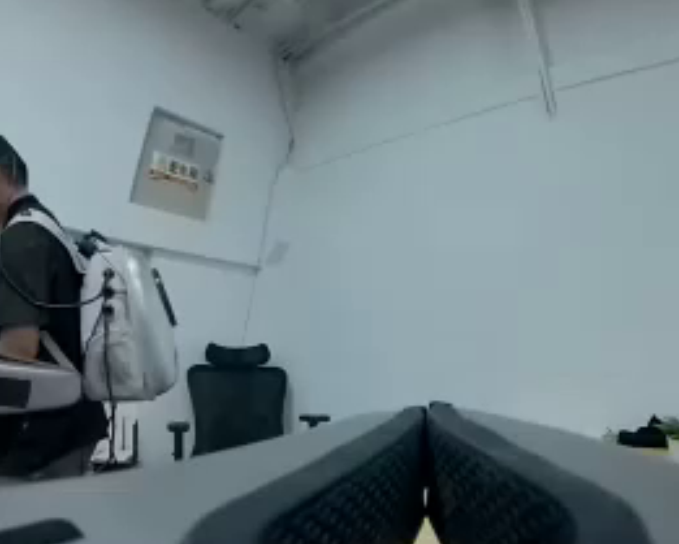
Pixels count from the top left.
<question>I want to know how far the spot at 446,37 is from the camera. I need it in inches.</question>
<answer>The spot at 446,37 sits about 71.0 in away.</answer>
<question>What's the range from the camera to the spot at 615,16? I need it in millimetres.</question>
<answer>Estimated at 1165 mm.</answer>
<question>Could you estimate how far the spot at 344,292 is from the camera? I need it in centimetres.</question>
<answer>Maybe 204.6 cm.</answer>
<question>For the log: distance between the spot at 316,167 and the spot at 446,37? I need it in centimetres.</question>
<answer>Around 108.1 cm.</answer>
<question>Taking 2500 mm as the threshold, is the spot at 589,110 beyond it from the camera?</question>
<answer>No.</answer>
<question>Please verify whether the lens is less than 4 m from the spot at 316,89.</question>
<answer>Yes.</answer>
